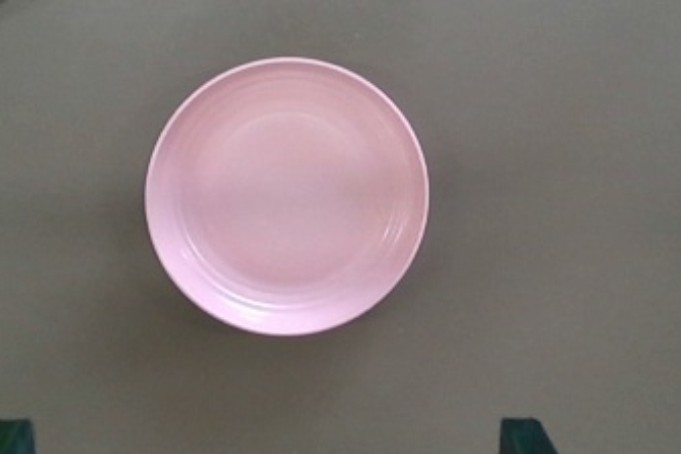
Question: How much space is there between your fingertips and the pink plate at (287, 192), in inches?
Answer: 16.2 in

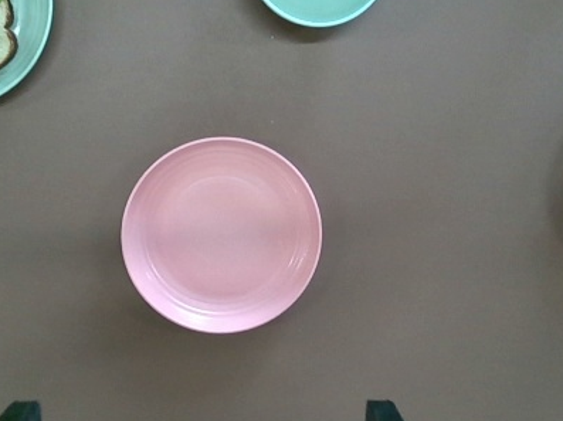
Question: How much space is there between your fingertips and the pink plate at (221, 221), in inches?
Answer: 15.9 in

